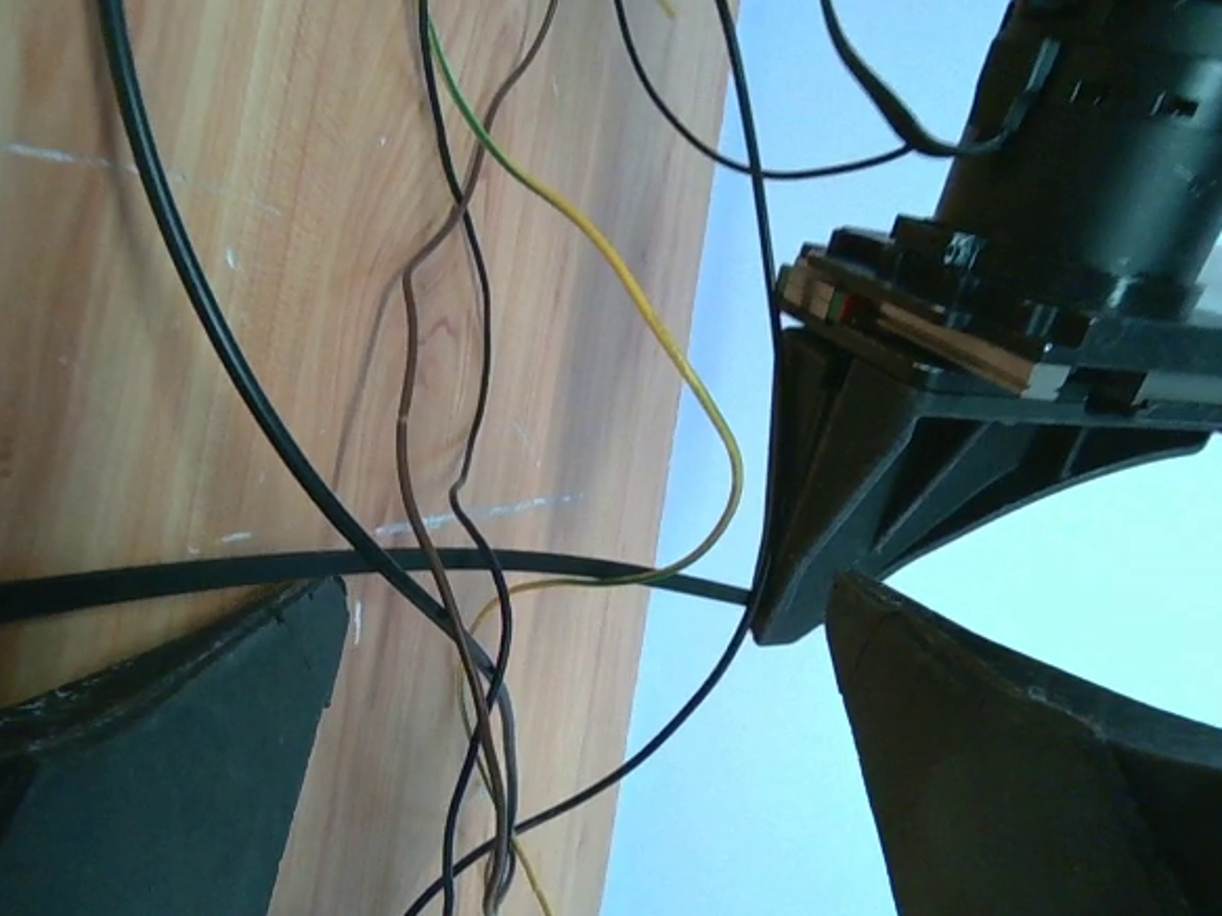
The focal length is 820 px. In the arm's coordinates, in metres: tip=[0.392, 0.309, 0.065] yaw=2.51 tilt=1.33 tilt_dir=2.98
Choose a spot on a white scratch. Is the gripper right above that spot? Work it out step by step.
White scratch: pixel (22, 149)
Spot straight below the gripper: (335, 553)
Gap right in the picture ≈ -0.047 m
Gap up in the picture ≈ 0.075 m
Picture right, in the arm's axes = (cos(yaw), sin(yaw)) = (cos(2.51), sin(2.51)) = (-0.807, 0.590)
Picture up, in the arm's axes = (-sin(yaw), cos(yaw)) = (-0.590, -0.807)
Move = gap right * picture right + gap up * picture up = -0.047 * (-0.807, 0.590) + 0.075 * (-0.590, -0.807) = (-0.006, -0.088) m
Target = tip + move = (0.392, 0.309) + (-0.006, -0.088) = (0.386, 0.221) m
Length of the move = sqrt((-0.006)^2 + (-0.088)^2) = 0.088 m
Lined up (within 0.02 m)? 0.088 >= 0.02, so no
